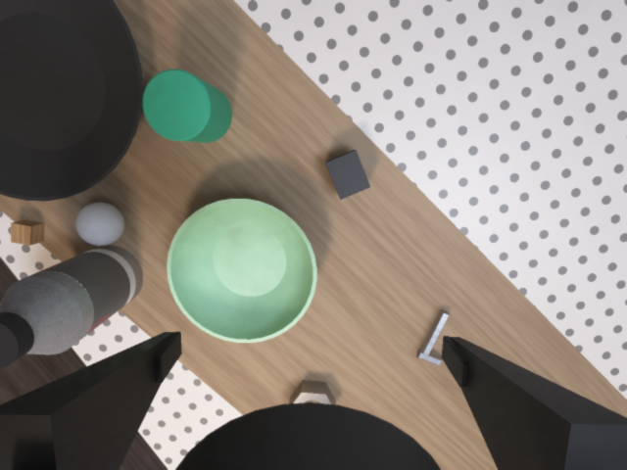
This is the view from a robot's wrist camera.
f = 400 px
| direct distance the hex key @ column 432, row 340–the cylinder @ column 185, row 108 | 11 in |
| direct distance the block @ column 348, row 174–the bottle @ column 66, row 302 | 9 in |
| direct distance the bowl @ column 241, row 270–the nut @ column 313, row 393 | 5 in |
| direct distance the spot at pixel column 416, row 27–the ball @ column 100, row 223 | 12 in |
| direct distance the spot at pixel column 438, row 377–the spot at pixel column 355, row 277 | 5 in |
